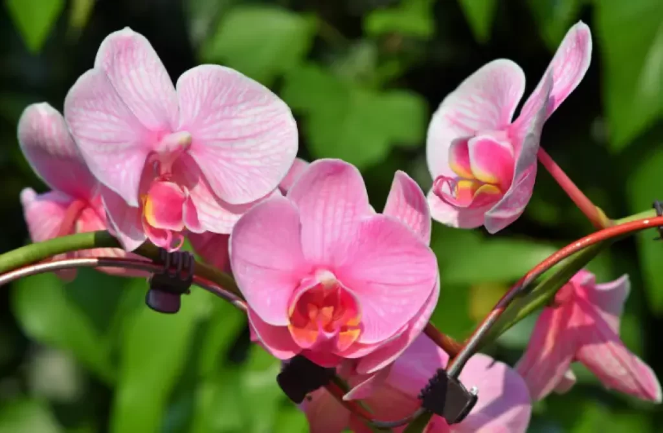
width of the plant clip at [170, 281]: 1.4 centimetres
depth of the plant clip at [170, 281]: 40.1 centimetres
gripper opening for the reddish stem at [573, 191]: 0.5 centimetres
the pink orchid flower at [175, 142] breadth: 8.3 centimetres
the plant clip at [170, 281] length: 2.4 centimetres
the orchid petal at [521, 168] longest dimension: 5.9 centimetres
